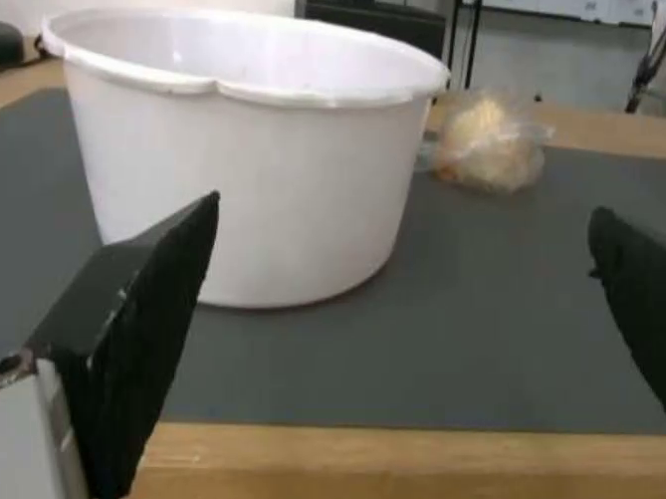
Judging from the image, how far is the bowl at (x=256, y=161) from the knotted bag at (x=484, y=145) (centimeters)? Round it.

25

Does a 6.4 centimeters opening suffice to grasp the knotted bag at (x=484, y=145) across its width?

no

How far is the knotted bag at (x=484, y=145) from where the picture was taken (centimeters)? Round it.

41

